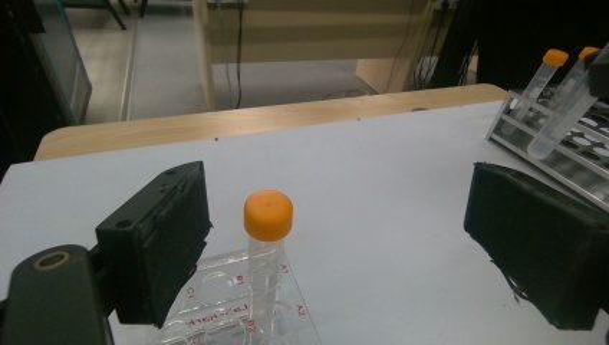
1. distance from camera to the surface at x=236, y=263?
approximately 16.3 cm
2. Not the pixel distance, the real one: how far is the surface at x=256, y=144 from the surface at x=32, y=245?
approximately 22.4 cm
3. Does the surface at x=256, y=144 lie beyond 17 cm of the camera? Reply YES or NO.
YES
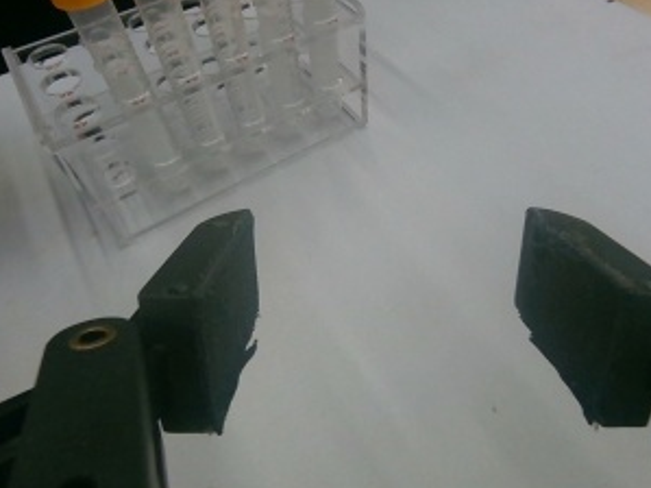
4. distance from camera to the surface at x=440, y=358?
approximately 19.6 cm
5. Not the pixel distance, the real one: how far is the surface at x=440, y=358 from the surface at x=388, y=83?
approximately 18.8 cm
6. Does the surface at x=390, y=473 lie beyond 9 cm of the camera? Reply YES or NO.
YES
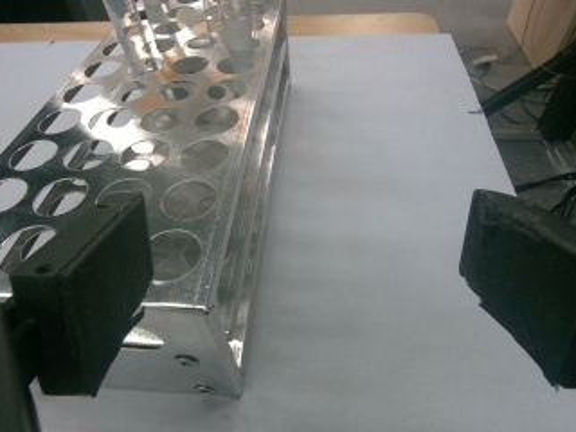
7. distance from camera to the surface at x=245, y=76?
approximately 18.9 cm
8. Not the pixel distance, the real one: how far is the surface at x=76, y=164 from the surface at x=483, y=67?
approximately 186.4 cm
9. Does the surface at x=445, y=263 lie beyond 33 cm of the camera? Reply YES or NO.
NO
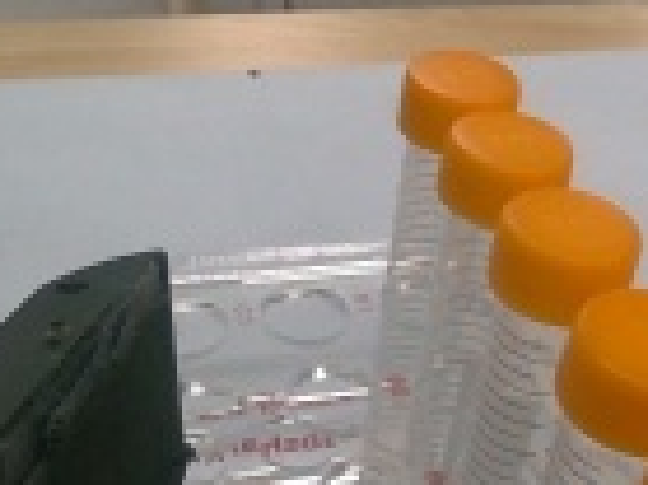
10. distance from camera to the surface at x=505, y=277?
approximately 14.0 cm
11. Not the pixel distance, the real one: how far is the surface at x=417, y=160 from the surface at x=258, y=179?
approximately 19.3 cm
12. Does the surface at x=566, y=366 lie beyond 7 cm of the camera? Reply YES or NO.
YES
